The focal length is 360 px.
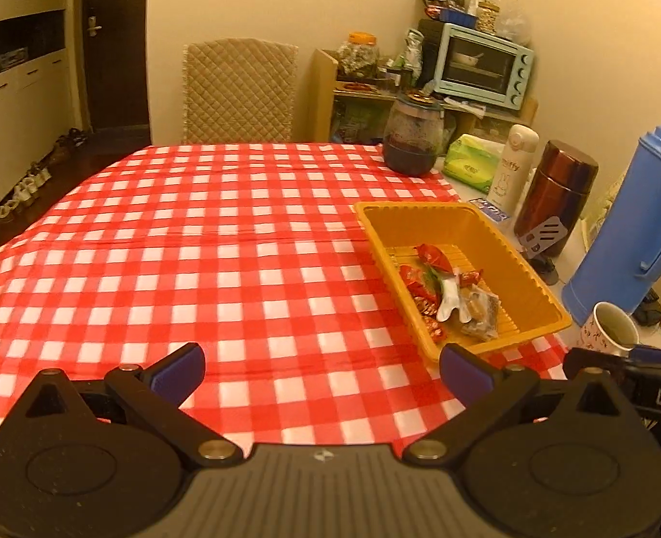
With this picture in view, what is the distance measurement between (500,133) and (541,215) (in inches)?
39.47

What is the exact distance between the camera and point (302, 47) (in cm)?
131.3

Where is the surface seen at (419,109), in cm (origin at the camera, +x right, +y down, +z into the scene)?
(18.2, -32.2, 66.6)

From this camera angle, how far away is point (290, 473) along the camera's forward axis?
55mm

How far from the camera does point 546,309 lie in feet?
1.304

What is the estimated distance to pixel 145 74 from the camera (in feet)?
7.970

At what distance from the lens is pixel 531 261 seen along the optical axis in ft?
1.829

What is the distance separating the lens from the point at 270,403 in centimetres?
32.7

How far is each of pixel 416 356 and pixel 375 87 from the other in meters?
1.133

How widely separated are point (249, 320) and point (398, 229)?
258 mm

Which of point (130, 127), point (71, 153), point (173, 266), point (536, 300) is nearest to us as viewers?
point (536, 300)

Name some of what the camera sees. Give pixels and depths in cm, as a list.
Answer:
- red checked tablecloth (217, 272): 45.5 cm
- yellow plastic tray (521, 262): 44.7 cm

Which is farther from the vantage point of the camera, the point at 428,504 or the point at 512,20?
the point at 512,20

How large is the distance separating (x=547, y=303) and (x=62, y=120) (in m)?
3.352

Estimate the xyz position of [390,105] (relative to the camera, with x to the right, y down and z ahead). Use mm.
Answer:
(281, -751, 1524)

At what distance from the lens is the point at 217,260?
470 millimetres

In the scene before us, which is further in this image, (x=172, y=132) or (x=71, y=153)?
(x=71, y=153)

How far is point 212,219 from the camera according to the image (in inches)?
21.31
